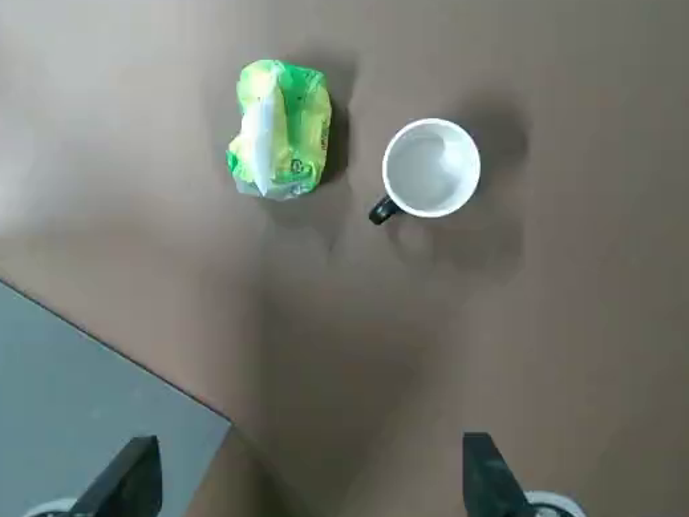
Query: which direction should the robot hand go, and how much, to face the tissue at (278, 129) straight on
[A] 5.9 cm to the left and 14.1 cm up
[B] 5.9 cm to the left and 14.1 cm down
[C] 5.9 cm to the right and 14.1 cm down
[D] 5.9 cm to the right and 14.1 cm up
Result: A
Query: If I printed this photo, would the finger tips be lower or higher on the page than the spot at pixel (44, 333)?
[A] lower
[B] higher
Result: A
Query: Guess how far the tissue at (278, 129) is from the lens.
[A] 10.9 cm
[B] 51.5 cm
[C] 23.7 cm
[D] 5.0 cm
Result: B
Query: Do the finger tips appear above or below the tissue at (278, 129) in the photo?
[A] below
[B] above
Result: A
